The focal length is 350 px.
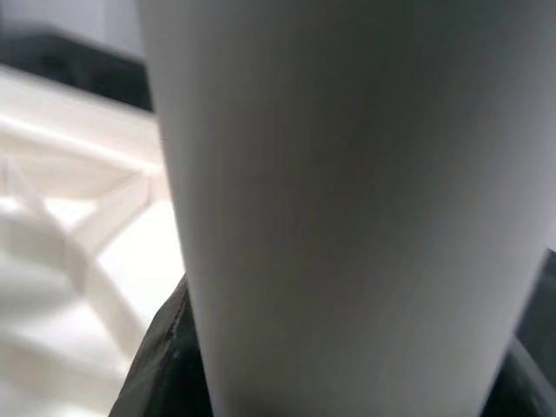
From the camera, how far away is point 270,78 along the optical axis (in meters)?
0.046

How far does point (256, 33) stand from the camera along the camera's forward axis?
0.147 ft

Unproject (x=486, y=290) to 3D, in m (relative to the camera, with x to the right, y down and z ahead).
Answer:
(0.034, 0.014, 0.057)

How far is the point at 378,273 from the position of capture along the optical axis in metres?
0.052

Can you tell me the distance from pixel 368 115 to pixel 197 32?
26 millimetres

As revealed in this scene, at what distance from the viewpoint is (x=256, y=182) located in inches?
2.00

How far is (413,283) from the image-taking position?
2.09 inches

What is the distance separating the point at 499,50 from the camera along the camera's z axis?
0.043 meters

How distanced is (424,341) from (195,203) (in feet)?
0.145

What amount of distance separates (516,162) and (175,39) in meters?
0.052

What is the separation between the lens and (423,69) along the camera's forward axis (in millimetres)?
43

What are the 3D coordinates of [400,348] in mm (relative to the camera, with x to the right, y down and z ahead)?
(20, 24, 58)

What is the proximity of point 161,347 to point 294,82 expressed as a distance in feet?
0.164

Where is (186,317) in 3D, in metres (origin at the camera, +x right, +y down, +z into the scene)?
(-0.017, 0.021, 0.066)

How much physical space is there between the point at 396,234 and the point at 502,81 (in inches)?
0.94

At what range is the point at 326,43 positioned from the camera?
0.043m

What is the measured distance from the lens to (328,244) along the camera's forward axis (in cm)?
5.1
